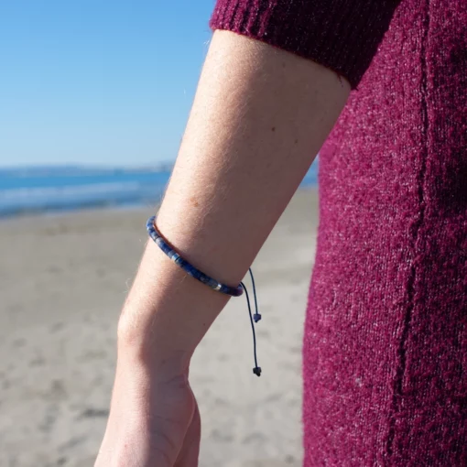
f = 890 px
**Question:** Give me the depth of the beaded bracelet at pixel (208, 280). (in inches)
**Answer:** 20.9

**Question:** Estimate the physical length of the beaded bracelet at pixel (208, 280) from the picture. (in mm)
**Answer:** 110

